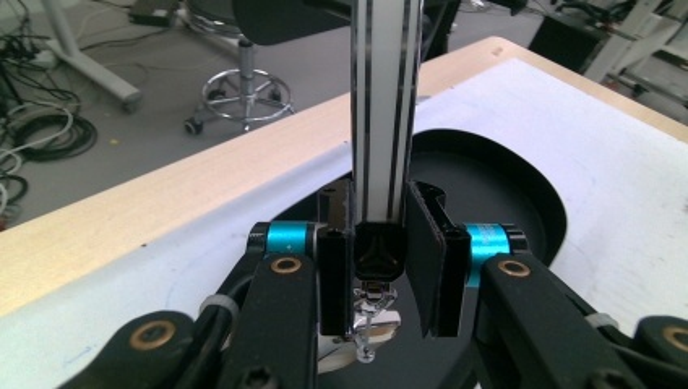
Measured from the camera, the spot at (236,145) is 35.0 centimeters away.
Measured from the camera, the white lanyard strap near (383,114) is 8.3 centimeters away.
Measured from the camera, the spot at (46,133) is 118.2 centimeters away.
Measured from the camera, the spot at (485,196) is 33.0 centimeters away.
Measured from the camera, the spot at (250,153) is 34.3 centimeters away.
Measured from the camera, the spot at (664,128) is 51.8 centimeters away.
